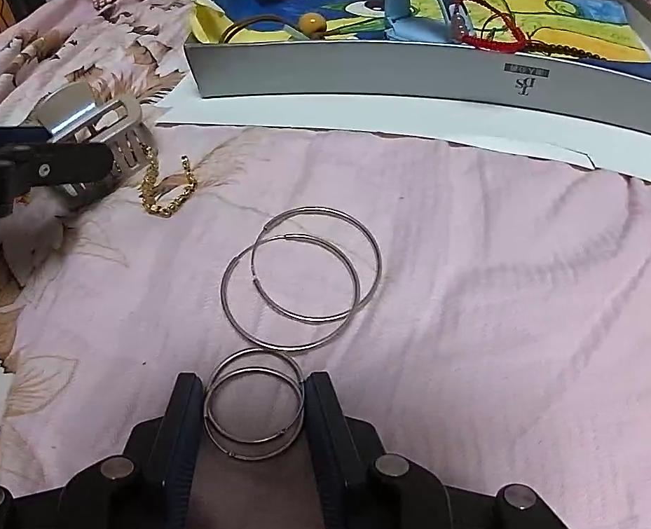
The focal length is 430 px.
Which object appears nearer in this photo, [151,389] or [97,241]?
[151,389]

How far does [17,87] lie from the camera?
0.274 m

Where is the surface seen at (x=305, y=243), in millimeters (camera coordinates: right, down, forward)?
(-7, -7, 150)

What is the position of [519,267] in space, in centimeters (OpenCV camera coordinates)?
(6.7, 0.1, 13.7)

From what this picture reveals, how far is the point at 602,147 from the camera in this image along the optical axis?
0.584ft

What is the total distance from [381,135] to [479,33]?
149mm

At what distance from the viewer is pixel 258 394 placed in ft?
0.382

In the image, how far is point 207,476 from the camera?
0.101 meters

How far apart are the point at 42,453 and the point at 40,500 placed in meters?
0.050

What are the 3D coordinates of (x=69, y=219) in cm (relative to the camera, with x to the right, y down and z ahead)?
(-11.7, -2.2, 17.3)

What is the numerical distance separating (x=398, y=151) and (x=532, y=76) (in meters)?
0.084

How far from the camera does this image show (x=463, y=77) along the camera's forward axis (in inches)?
7.56

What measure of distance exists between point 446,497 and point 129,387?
0.309 feet

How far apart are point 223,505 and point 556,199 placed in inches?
6.32

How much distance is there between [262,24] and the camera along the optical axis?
26.0 cm

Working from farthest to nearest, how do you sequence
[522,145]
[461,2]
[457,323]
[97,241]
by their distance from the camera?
[461,2] → [522,145] → [97,241] → [457,323]

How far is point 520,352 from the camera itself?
0.118 m

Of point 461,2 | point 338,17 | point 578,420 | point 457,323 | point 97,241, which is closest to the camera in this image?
point 578,420

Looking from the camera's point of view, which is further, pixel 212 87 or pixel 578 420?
pixel 212 87

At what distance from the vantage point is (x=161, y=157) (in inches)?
7.70

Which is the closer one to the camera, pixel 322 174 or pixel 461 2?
pixel 322 174

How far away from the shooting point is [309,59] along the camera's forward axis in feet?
0.659

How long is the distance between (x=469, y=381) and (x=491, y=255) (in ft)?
0.156
